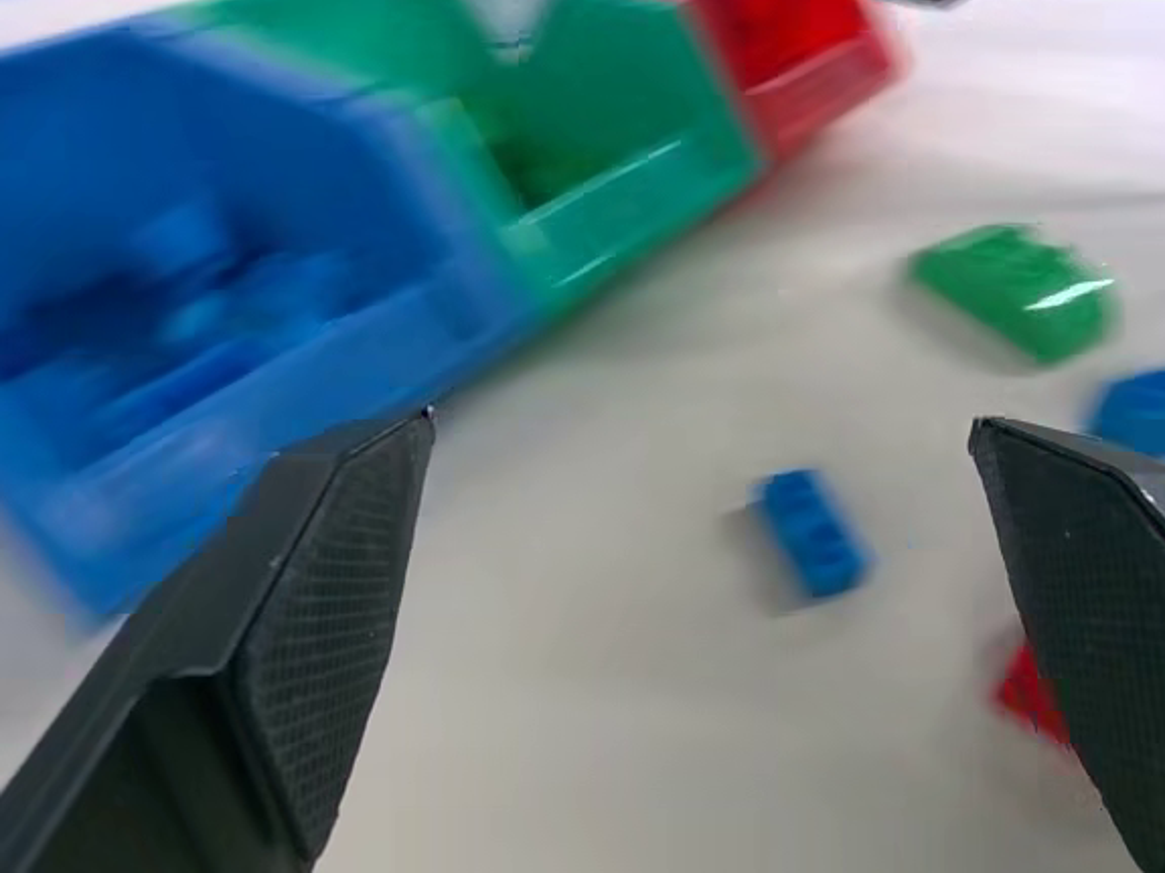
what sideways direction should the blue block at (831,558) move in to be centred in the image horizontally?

left

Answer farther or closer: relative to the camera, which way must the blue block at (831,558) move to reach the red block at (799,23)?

farther

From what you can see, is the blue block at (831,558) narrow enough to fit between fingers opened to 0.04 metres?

yes

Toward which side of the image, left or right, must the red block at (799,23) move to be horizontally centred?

left

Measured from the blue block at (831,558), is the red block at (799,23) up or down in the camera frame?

up

